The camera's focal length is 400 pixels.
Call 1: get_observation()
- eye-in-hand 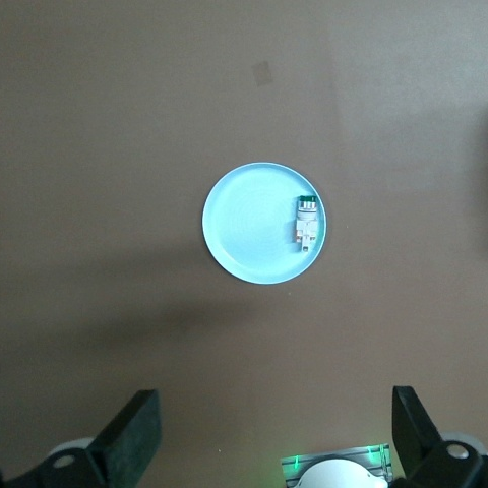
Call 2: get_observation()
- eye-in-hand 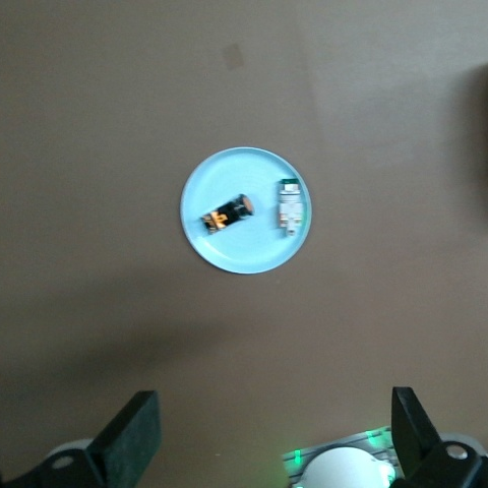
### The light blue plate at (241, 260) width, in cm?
about 19.0 centimetres

